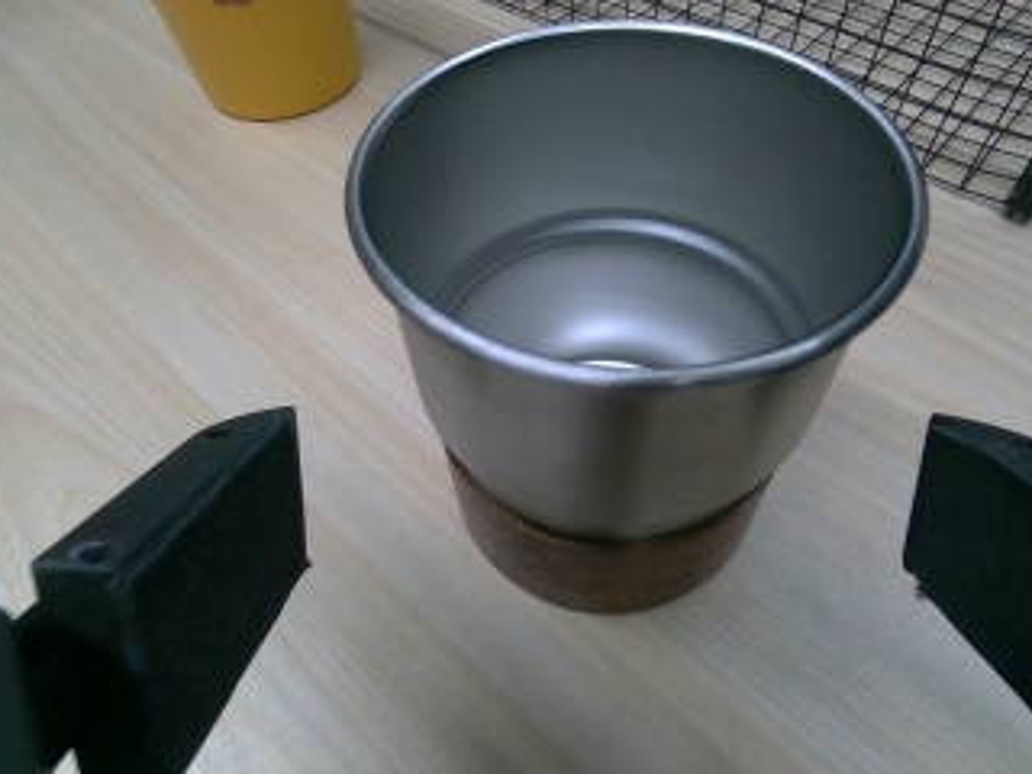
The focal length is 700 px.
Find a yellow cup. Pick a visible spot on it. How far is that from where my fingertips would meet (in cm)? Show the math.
Where the fingertips would meet: at (589, 427), depth ≈ 11.2 cm
Yellow cup: at (272, 49), depth ≈ 23.2 cm
Ahead = object depth - fingertip depth = 23.2 - 11.2 = 12.0 cm
Right of the fingertips ≈ -9.6 cm
Down from the fingertips ≈ -11.9 cm
Total distance = √(ahead² + right² + down²) = √(12.0² + (-9.6)² + (-11.9)²) = 19.4 cm
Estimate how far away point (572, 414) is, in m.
0.083
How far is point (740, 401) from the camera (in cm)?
8.1
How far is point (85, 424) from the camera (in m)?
0.177
